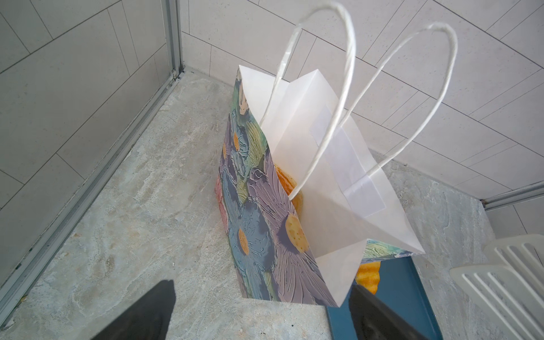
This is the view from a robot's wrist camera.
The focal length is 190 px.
the spot at (342, 280) camera depth = 14.6 cm
the spot at (394, 162)-the spot at (354, 311) closer to camera = the spot at (354, 311)
the spot at (332, 308) observed depth = 38.1 cm
